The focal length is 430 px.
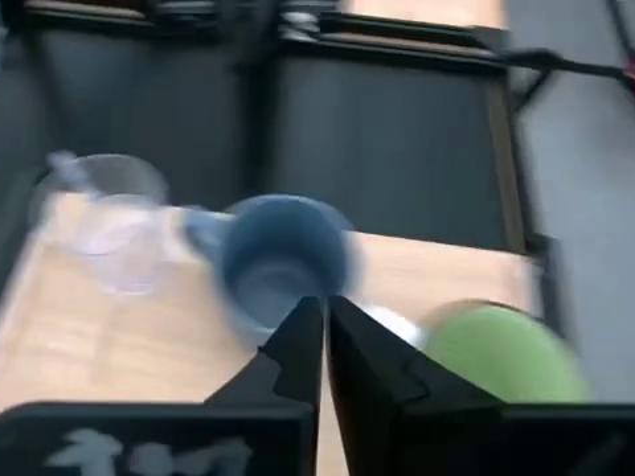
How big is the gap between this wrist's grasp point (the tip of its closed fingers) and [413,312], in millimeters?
251

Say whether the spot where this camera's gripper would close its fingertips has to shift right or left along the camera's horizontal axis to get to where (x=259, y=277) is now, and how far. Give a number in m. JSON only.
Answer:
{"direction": "left", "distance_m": 0.046}

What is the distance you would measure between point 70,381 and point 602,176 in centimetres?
185.7

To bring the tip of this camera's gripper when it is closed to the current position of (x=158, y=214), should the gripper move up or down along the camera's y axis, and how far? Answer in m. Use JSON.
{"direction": "up", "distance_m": 0.039}

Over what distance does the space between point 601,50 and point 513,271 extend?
6.734 feet

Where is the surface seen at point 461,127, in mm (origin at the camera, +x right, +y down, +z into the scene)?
(184, -143, 572)

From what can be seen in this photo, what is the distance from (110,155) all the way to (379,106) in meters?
0.347

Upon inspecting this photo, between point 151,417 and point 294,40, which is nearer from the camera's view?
point 151,417

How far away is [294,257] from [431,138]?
321 millimetres

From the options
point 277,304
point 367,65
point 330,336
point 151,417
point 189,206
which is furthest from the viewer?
point 367,65

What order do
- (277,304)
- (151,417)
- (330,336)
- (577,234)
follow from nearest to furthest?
1. (151,417)
2. (330,336)
3. (277,304)
4. (577,234)

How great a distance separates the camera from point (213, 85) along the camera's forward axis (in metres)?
0.556

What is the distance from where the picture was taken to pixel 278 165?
513mm

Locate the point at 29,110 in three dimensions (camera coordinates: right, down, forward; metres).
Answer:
(-0.396, -0.176, 0.550)

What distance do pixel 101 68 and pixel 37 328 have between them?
0.442 metres

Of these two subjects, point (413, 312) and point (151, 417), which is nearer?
point (151, 417)

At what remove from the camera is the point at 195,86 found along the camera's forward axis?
55.4cm

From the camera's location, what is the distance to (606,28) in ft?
6.591

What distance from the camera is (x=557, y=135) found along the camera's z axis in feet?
5.652

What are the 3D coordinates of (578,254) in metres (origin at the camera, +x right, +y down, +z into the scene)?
(0.862, 0.055, 1.493)

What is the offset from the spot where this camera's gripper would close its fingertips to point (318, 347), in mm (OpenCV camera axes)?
(0, 0, -34)

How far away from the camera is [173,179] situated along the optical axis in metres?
0.491

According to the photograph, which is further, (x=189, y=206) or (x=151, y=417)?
(x=189, y=206)

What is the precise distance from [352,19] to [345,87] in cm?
13.7

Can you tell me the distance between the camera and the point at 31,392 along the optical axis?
28.1 cm

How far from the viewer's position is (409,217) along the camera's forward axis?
505mm

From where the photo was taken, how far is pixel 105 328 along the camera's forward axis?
0.307 metres
